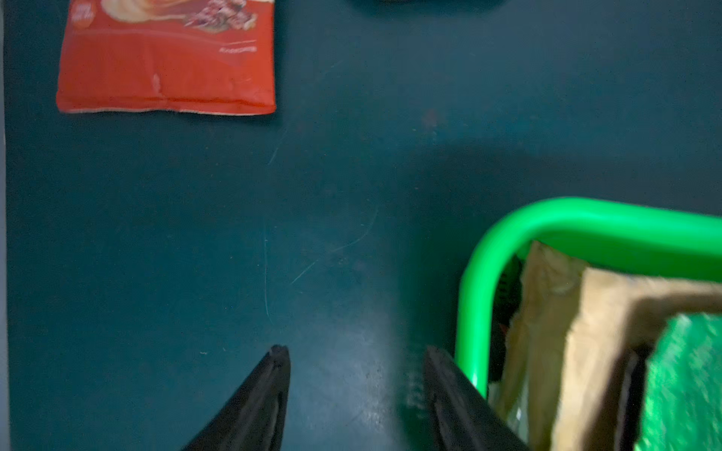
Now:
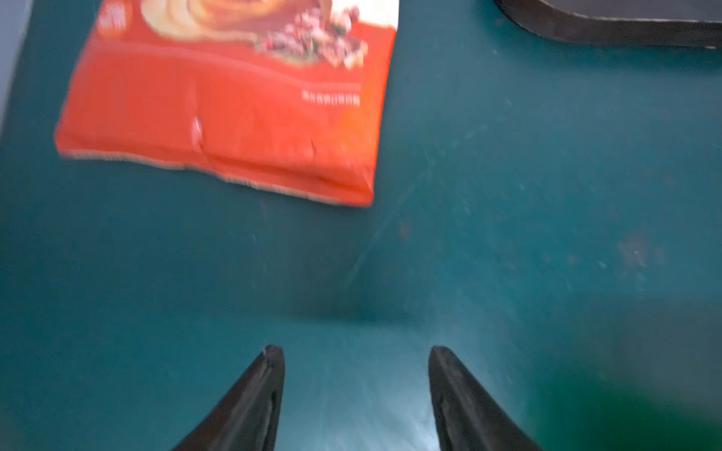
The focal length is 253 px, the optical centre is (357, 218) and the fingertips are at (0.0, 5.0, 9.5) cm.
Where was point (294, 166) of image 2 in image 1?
[222, 96]
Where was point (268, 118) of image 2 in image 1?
[201, 68]
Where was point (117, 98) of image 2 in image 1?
[97, 67]
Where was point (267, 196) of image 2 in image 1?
[209, 121]
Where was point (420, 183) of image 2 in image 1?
[306, 99]
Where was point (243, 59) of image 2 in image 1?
[178, 32]
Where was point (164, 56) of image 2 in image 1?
[123, 35]
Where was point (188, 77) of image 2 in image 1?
[143, 47]
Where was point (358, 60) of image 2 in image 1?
[252, 24]
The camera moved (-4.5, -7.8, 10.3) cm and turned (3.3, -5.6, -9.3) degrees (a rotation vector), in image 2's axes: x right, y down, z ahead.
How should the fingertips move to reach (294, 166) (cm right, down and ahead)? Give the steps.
In image 1: (222, 96)
Lens distortion: small, but non-square pixels can throw off triangulation
Estimated depth ≈ 13.9 cm
Right of the camera ≈ -3.4 cm
Down from the camera ≈ -2.7 cm
From the fingertips = (right, down, depth) − fingertips = (-3.4, -2.7, 13.9) − (0.0, 5.0, 9.5) = (-3.4, -7.7, 4.4) cm
Would closing now pinch that exact spot? no
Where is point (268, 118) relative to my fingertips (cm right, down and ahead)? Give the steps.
In image 1: (201, 68)
Lens distortion: small, but non-square pixels can throw off triangulation
Estimated depth ≈ 13.6 cm
Right of the camera ≈ -4.8 cm
Down from the camera ≈ -5.0 cm
From the fingertips = (right, down, depth) − fingertips = (-4.8, -5.0, 13.6) − (0.0, 5.0, 9.5) = (-4.8, -10.0, 4.1) cm
Would closing now pinch that exact spot? no
